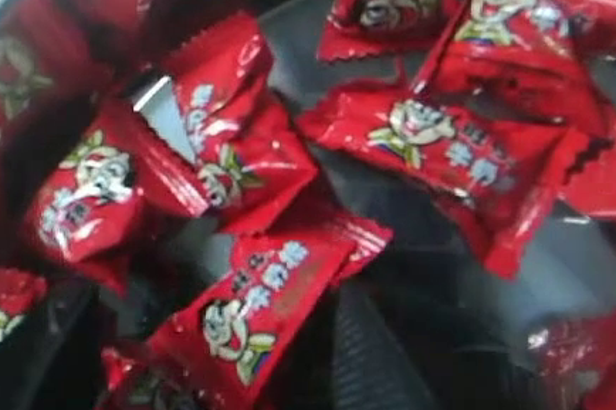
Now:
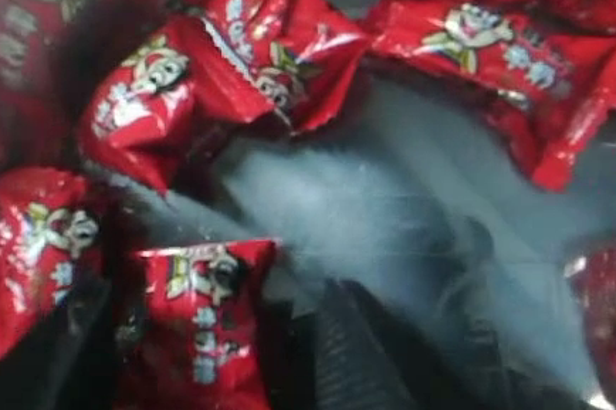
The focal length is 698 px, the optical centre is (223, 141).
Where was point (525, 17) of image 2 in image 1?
[467, 113]
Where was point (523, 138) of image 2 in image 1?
[471, 228]
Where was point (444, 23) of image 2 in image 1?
[389, 118]
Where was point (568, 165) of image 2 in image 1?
[517, 255]
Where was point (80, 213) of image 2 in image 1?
hidden
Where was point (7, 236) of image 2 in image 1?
out of view
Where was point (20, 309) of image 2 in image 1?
out of view
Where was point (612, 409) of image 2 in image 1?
out of view
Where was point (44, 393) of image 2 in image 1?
on the gripper
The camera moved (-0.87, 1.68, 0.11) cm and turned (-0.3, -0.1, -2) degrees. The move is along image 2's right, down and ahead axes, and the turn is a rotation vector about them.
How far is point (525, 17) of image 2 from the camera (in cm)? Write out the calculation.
In image 1: (467, 113)
Lens distortion: small
Without the rotation = (467, 113) rotated by (0.3, 0.1, 2) degrees = (469, 118)
Disparity in y = 118 - 17 = 101 px
Pixels from centre = 118 - 141 = -23 px
Depth = (focal length * move down - pixels from centre * move ahead) / disparity = (698 * 1.68 - (-23) * 0.11) / 101 = (1172.64 - (-2.53)) / 101 = 1175.17 / 101 = 11.6 cm
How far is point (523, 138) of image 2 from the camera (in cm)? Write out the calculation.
In image 1: (471, 228)
Lens distortion: small
Without the rotation = (471, 228) rotated by (0.3, 0.1, 2) degrees = (469, 233)
Disparity in y = 233 - 138 = 95 px
Pixels from centre = 233 - 141 = 92 px
Depth = (focal length * move down - pixels from centre * move ahead) / disparity = (698 * 1.68 - 92 * 0.11) / 95 = (1172.64 - 10.12) / 95 = 1162.52 / 95 = 12.2 cm
